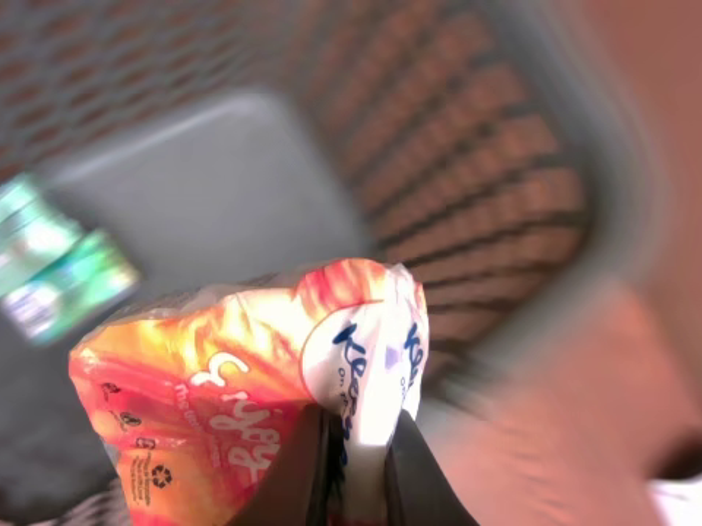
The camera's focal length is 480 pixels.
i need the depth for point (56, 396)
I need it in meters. Approx. 0.345 m
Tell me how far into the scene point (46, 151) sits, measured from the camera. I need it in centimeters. Approx. 35.0 cm
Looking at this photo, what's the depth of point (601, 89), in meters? Approx. 0.236 m
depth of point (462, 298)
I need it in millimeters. Approx. 279 mm
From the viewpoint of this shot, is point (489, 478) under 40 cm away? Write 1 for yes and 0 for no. 0
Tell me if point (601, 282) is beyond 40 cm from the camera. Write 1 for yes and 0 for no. 0
